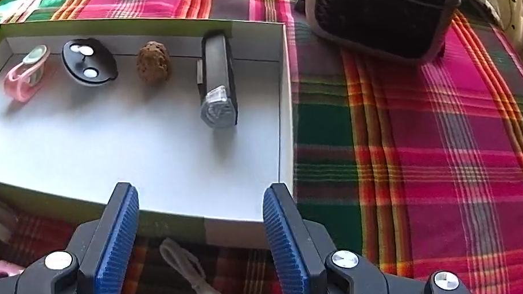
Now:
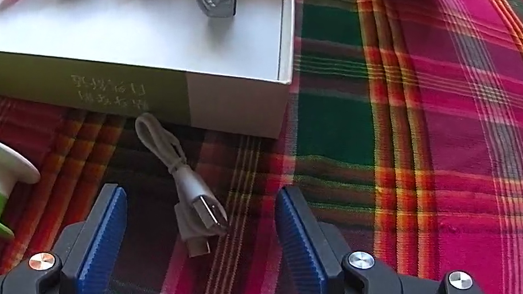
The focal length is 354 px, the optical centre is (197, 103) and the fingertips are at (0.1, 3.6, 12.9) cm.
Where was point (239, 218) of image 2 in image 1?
out of view
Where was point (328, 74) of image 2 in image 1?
[323, 181]
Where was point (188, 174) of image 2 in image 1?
out of view
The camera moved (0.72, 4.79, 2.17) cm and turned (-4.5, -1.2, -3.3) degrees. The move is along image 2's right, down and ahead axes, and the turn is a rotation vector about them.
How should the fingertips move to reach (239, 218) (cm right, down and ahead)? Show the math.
In image 1: out of view, so can't triangulate
Depth ~ 12.6 cm
Right of the camera ~ 1.6 cm
Down from the camera ~ 4.3 cm
Offset = (right, down, depth) - fingertips = (1.6, 4.3, 12.6) - (0.1, 3.6, 12.9) = (1.5, 0.7, -0.3) cm
Would closing now pinch that exact spot? yes
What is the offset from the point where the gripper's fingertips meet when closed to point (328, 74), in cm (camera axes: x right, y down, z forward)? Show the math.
In image 1: (323, 181)
Lens distortion: too large to triangulate
Depth ~ 16.8 cm
Right of the camera ~ 6.5 cm
Down from the camera ~ -1.5 cm
Offset = (right, down, depth) - fingertips = (6.5, -1.5, 16.8) - (0.1, 3.6, 12.9) = (6.4, -5.1, 3.9) cm
Would closing now pinch that exact spot? no
